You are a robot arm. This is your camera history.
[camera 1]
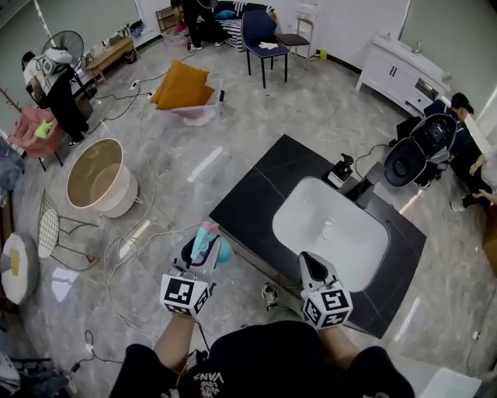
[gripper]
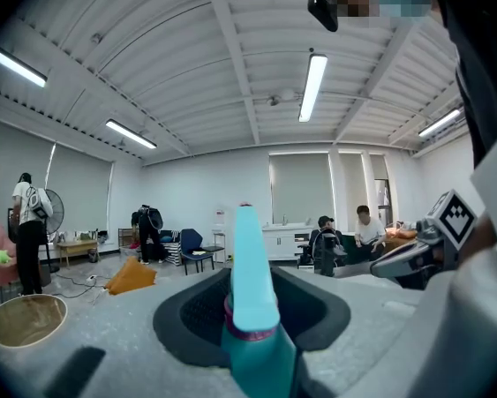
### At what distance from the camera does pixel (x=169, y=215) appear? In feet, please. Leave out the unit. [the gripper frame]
11.6

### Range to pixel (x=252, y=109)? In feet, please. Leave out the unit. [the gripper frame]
6.7

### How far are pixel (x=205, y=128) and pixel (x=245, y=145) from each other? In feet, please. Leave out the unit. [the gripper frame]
3.5

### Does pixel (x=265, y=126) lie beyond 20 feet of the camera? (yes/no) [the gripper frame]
No

